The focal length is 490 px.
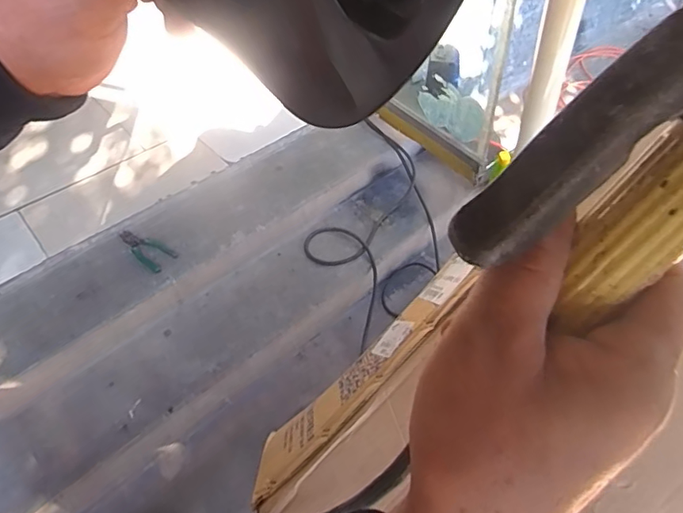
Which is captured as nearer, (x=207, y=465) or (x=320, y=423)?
(x=320, y=423)

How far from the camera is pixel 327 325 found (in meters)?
1.485

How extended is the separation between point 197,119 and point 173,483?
4.120 ft

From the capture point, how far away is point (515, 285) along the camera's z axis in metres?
0.174

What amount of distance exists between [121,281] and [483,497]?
135.5 cm

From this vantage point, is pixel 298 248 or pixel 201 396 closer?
pixel 201 396

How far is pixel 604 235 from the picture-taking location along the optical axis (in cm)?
17.2

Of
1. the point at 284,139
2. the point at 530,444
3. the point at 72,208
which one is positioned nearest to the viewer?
the point at 530,444

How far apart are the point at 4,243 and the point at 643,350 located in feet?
5.323

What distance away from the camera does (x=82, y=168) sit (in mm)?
1612

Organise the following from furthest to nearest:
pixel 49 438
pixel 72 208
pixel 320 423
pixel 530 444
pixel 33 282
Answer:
pixel 72 208 → pixel 33 282 → pixel 49 438 → pixel 320 423 → pixel 530 444

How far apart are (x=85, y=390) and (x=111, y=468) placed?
7.98 inches

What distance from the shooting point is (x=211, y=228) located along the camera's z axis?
57.46 inches

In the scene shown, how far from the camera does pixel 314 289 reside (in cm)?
144.5

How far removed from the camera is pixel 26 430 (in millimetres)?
1216

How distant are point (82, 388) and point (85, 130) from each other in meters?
0.901

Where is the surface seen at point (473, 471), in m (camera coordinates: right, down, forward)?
(0.043, 0.069, 0.159)

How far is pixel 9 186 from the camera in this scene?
1.564 meters

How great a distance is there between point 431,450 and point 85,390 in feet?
4.308

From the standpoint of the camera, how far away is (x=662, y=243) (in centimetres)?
16.2

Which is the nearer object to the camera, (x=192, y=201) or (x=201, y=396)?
(x=201, y=396)

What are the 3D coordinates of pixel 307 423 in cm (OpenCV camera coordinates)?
(-4.5, 22.7, 69.1)

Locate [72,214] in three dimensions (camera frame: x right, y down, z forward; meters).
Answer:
(-0.772, -0.124, 1.487)
